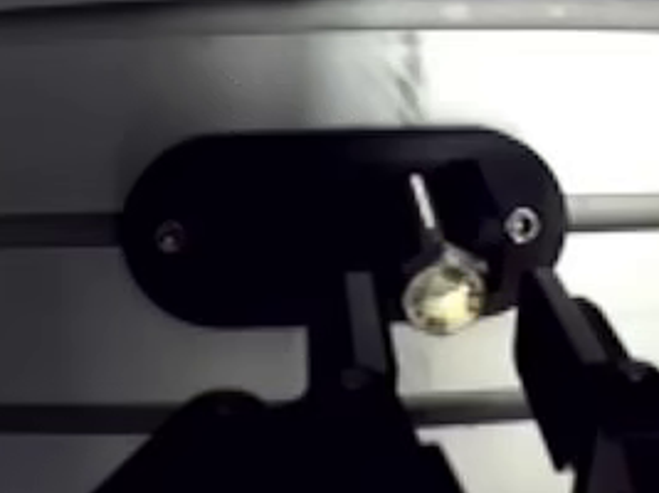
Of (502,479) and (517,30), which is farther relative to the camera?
(502,479)

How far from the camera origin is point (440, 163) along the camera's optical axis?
21.6 centimetres

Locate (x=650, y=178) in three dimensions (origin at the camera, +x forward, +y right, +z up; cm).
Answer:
(22.9, 8.1, 1.7)

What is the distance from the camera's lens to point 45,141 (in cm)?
22.0

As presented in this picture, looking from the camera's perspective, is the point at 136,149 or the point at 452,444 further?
the point at 452,444

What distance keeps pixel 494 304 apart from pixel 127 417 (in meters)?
0.098

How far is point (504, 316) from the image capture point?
9.27 inches

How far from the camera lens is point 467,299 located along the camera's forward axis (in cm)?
18.3

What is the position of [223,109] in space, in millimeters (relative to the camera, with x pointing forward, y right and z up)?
(221, -25, 32)

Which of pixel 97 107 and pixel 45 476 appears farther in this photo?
pixel 45 476

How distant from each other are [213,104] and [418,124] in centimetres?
4.8

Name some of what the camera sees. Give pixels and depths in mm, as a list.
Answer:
- black oval plate [255, 228]: 217 mm

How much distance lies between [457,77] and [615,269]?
0.064 metres

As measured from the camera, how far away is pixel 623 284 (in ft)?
0.770

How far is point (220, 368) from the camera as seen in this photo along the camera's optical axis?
9.24 inches

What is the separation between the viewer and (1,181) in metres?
0.222

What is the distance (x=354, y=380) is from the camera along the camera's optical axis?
13.7 centimetres

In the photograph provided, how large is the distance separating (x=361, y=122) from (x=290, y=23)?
0.029 metres
